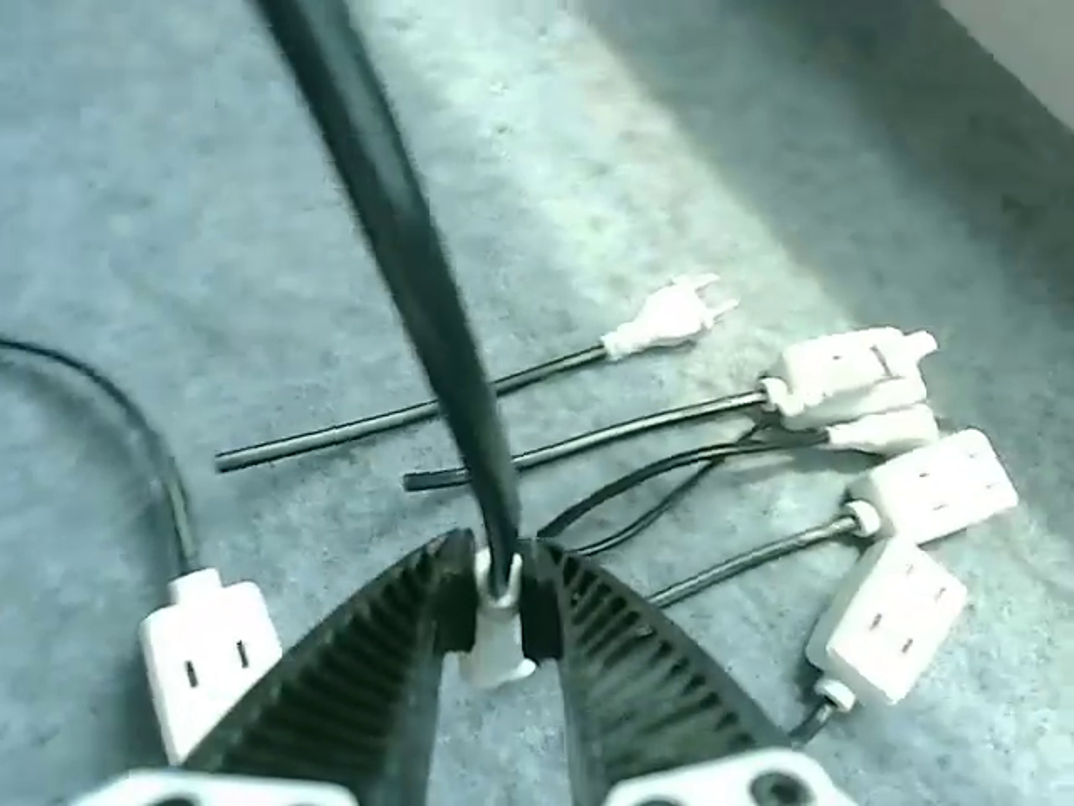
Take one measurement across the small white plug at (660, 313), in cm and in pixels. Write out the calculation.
Real size: about 2.0 cm
Endpoints: (649, 298), (683, 342)
Apparent size = sqrt((683 - 649)^2 + (342 - 298)^2) = 56 px
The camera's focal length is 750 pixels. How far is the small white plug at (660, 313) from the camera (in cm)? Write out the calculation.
Depth = focal length * real size / apparent size = 750 * 2.0 / 56 = 26.8 cm
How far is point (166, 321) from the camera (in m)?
0.233
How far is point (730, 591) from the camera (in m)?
0.247
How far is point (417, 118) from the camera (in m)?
0.280
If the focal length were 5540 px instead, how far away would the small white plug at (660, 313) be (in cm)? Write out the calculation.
Depth = focal length * real size / apparent size = 5540 * 2.0 / 56 = 197.9 cm
